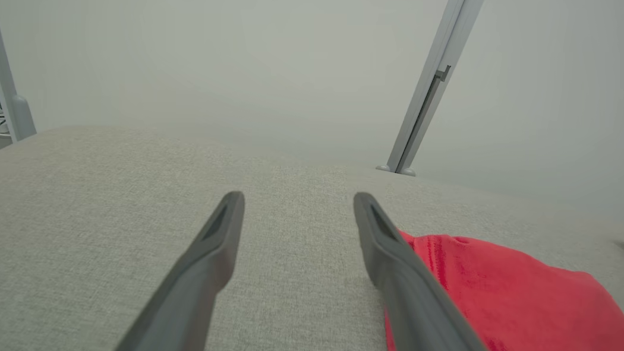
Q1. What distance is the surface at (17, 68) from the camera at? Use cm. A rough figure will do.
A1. 71 cm.

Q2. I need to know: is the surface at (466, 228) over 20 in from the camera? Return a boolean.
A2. False

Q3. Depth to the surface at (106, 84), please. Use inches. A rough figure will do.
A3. 28 in.

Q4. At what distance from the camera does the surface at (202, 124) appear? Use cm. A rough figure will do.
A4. 75 cm.

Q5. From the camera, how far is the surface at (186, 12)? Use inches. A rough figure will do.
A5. 24 in.

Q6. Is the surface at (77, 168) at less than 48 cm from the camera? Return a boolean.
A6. True

